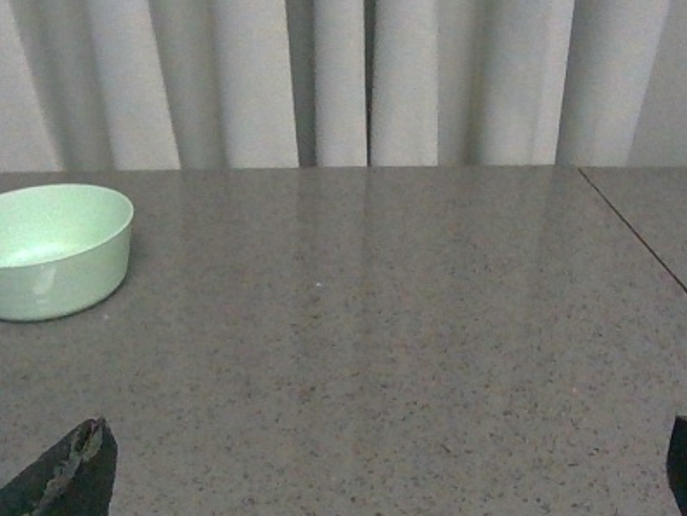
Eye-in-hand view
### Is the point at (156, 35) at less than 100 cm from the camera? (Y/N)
Y

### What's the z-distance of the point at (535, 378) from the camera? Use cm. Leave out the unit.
36.1

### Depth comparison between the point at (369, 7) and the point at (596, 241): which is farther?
point at (369, 7)

